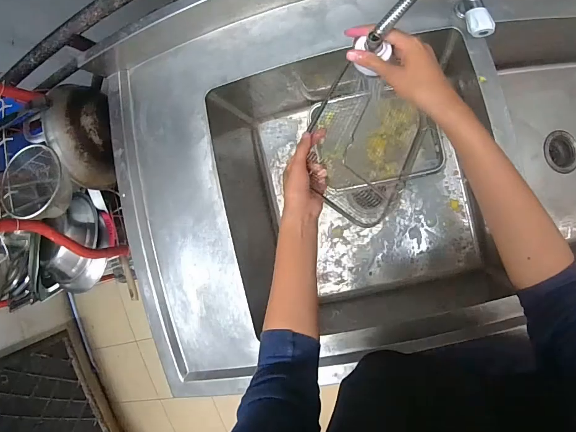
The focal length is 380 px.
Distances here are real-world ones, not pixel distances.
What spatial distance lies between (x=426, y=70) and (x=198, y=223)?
0.494 metres

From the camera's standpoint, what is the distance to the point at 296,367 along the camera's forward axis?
0.417 m

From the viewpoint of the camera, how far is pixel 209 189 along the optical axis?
697mm

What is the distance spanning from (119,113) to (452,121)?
0.675 metres

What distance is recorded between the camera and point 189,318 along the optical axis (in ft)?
2.358

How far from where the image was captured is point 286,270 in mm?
509

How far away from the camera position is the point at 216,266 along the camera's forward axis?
70.3 centimetres

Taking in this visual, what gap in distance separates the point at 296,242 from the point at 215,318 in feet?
0.930

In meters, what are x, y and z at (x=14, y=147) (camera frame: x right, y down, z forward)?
(-0.551, -0.146, 0.605)

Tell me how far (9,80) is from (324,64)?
0.755m

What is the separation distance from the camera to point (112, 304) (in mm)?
1807

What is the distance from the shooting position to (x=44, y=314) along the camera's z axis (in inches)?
60.81

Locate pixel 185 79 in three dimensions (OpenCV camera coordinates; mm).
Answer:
(-211, -277, 716)

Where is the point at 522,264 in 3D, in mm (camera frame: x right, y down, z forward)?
(233, 45, 326)

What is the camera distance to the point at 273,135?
975 mm

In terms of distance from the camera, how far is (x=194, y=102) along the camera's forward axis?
710 millimetres

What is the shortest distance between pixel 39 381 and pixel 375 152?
161.4cm
